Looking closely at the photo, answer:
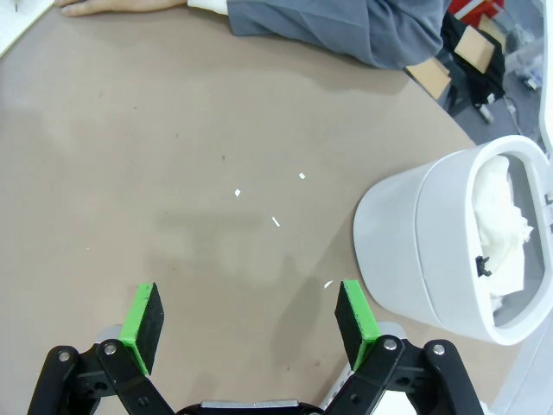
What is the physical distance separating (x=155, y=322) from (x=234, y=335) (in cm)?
13.2

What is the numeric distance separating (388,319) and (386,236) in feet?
0.332

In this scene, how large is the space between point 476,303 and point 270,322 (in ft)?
0.527

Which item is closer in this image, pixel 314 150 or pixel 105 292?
pixel 105 292

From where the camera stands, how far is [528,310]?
0.540 ft

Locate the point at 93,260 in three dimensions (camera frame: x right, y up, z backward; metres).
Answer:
(-0.146, -0.037, -0.219)

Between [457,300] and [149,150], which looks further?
[149,150]

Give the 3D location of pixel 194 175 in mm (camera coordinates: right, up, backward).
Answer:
(-66, 31, -244)

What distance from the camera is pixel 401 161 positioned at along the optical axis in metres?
0.291

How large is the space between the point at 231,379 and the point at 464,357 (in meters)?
0.266

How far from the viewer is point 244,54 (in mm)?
263

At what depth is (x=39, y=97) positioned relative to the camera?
0.703 ft

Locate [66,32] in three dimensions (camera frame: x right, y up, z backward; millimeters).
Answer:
(-208, 180, -223)

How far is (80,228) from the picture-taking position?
0.717 ft

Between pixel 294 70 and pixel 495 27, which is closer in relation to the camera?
pixel 294 70

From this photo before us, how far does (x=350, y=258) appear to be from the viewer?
269 mm

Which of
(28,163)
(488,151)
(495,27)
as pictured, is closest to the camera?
(488,151)

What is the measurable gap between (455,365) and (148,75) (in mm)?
288

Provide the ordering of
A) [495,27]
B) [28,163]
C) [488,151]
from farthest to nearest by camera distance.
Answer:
[495,27] → [28,163] → [488,151]

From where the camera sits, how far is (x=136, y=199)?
0.760 ft

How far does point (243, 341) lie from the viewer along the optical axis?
0.793ft

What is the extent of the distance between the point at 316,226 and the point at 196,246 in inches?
3.96

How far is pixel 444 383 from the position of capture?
0.247ft
